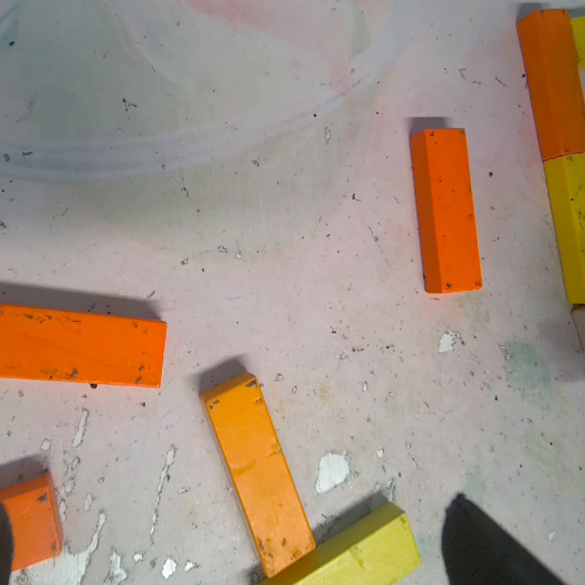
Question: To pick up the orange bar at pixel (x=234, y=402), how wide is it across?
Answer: 27 millimetres

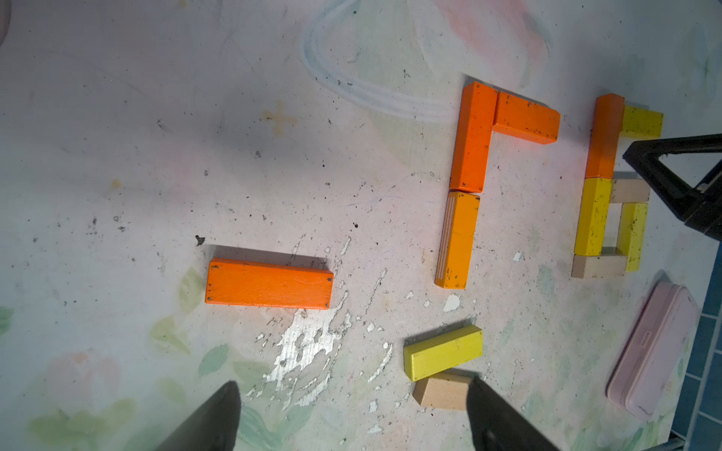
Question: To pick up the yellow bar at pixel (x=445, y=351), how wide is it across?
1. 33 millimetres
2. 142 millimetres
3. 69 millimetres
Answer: 1. 33 millimetres

